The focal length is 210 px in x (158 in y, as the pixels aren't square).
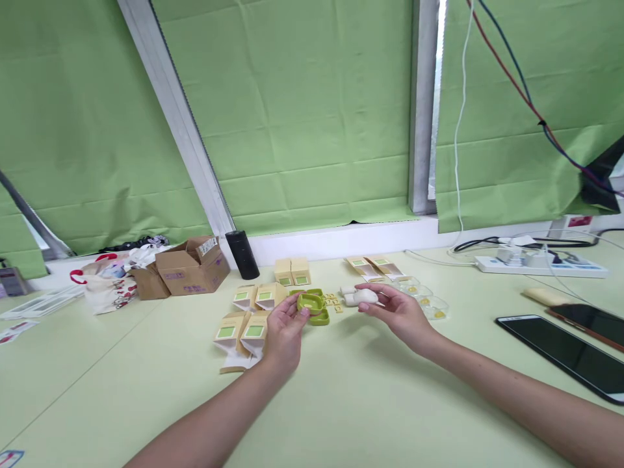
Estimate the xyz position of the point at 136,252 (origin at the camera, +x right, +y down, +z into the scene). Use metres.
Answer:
(-0.601, 0.086, 0.645)

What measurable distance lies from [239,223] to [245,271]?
27.6 centimetres

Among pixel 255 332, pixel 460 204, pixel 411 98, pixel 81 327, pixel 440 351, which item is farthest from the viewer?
pixel 460 204

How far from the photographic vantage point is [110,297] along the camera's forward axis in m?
0.593

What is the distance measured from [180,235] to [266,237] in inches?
15.56

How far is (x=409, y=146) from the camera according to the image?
74.5 centimetres

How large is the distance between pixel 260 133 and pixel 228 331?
0.743m

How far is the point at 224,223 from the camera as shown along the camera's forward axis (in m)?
0.786

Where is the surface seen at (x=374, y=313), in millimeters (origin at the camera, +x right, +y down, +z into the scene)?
(100, 173, 360)

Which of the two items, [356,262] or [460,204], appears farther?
[460,204]

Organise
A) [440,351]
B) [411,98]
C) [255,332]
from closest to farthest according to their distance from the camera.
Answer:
[440,351]
[255,332]
[411,98]

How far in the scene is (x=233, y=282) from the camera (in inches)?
27.60

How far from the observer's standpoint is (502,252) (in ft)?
2.163

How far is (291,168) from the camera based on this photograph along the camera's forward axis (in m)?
0.736

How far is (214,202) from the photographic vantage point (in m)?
0.732

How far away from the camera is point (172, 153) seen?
25.66 inches

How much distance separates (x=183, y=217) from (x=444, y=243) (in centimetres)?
101.9

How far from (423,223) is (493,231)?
235mm

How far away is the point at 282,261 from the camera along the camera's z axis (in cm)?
69.4

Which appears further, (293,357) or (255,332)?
(255,332)

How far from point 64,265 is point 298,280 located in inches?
41.73

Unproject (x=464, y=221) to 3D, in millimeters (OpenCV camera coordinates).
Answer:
(523, -57, 796)
